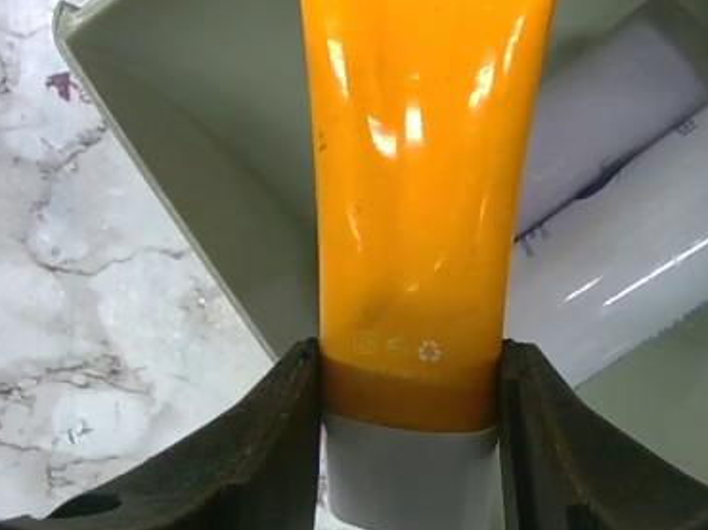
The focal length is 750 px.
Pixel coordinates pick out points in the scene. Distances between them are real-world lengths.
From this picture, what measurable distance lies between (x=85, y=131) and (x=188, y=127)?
0.08 metres

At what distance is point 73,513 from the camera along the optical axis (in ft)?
0.24

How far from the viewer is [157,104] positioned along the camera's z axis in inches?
7.31

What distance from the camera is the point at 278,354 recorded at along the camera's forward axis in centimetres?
17.4

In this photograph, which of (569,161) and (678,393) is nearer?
(569,161)

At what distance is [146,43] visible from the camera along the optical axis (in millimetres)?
176

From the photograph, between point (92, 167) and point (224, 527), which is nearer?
point (224, 527)

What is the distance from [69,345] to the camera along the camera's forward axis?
276 mm

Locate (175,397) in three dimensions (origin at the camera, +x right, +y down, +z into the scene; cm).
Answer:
(-6.2, 4.6, 27.4)

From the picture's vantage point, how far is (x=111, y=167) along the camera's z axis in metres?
0.26

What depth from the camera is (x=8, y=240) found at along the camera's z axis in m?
0.27

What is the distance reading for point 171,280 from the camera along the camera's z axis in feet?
0.87

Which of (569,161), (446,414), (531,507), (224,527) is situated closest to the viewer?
(224,527)

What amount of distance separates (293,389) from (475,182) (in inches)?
1.70

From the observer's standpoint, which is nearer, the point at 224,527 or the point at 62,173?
the point at 224,527

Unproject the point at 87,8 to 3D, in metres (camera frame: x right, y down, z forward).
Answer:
(-0.055, -0.053, 0.164)

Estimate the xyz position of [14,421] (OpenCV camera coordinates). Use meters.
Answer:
(-0.121, 0.056, 0.286)

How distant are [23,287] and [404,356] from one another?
0.19m

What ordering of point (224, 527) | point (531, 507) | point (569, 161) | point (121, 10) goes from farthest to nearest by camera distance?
point (569, 161) → point (121, 10) → point (531, 507) → point (224, 527)

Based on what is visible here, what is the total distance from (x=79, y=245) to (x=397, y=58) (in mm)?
186

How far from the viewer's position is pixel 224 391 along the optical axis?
271 millimetres

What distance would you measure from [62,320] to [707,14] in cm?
22.9

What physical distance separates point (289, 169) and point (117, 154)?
0.217ft
